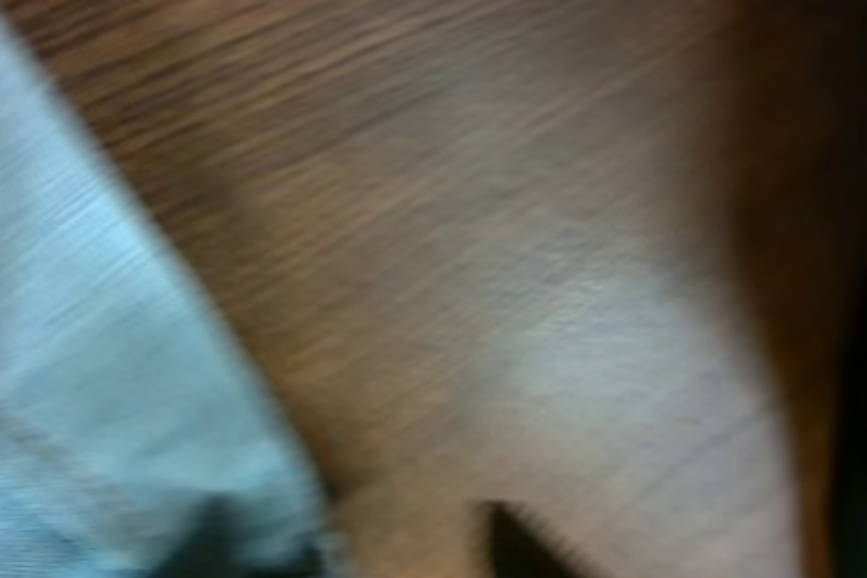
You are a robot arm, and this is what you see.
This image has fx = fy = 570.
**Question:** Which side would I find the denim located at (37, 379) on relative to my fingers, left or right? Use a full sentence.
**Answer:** For alignment with the denim located at (37, 379), the direction of travel is left.

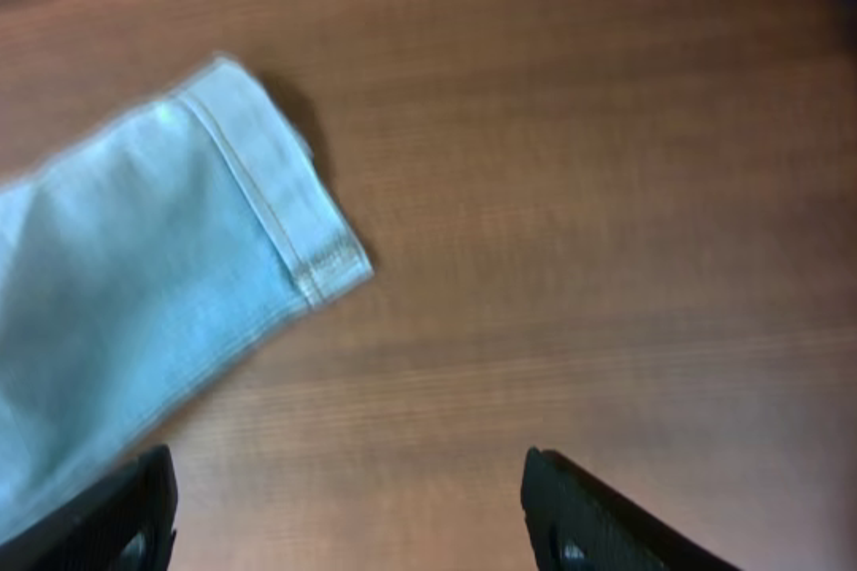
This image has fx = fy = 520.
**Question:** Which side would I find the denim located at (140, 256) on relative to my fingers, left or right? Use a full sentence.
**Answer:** For alignment with the denim located at (140, 256), the direction of travel is left.

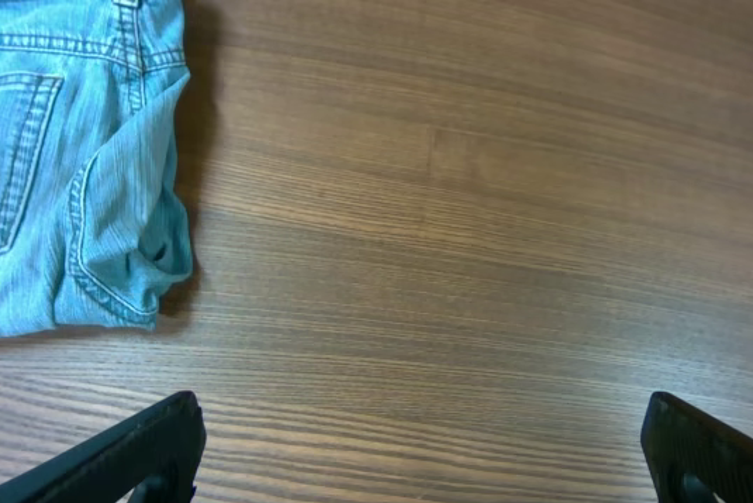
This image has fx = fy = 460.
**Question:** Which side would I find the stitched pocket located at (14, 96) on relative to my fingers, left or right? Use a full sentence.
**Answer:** For alignment with the stitched pocket located at (14, 96), the direction of travel is left.

